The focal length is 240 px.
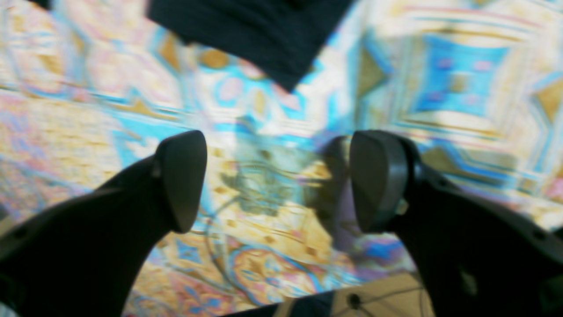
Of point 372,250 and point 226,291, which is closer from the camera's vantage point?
point 372,250

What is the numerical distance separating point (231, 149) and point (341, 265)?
11.0 centimetres

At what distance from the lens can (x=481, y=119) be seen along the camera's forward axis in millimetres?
95

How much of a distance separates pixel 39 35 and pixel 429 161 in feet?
0.832

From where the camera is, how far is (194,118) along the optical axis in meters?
0.148

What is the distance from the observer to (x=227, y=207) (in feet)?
0.590

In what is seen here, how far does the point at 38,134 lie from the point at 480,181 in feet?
1.119

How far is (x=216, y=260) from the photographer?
0.224m

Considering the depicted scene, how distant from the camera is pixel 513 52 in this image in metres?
0.083

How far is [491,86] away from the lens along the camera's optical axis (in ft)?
0.293

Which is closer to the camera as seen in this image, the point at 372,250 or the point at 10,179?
the point at 372,250

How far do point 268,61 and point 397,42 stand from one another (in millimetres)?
57

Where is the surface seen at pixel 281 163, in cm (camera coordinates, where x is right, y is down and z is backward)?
(-0.3, 0.1, -14.2)

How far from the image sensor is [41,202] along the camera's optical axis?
296 millimetres

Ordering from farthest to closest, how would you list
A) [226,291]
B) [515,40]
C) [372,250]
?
[226,291], [372,250], [515,40]

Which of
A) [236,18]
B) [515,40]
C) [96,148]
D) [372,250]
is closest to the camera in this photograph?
[515,40]

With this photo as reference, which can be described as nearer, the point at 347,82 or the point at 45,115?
the point at 347,82

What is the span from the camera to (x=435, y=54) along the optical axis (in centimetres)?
9.1

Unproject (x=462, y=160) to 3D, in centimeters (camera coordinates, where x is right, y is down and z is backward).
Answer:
(7.8, 0.0, -10.5)

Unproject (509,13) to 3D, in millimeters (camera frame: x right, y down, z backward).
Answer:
(75, -50, -78)

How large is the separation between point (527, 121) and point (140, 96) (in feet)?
0.656

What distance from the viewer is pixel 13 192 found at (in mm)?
313
